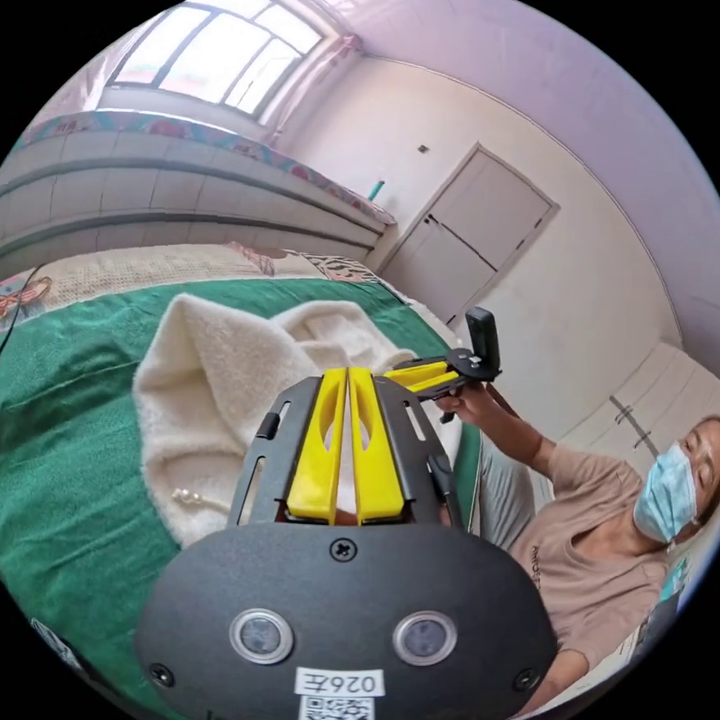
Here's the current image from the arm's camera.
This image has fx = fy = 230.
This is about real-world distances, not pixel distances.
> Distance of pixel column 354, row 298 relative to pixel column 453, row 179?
I'd say 2445 mm.
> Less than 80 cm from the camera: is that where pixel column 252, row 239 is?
No.
